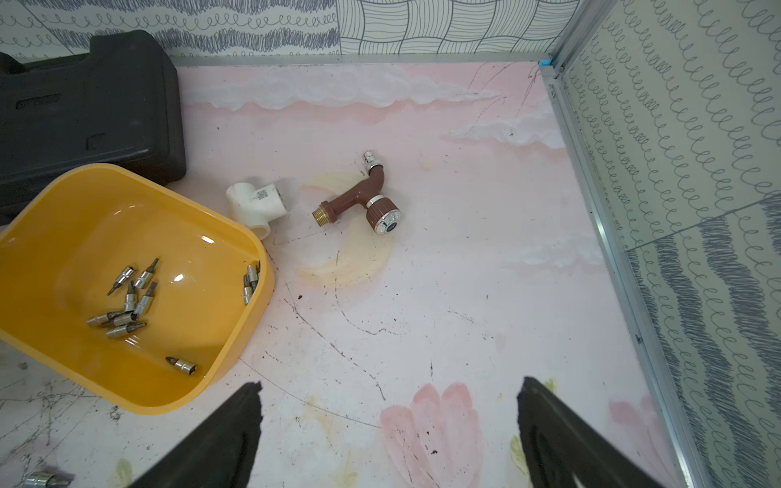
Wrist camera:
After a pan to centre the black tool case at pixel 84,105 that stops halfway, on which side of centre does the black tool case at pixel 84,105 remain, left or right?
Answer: Left.
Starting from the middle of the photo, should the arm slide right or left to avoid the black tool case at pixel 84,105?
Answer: Right.
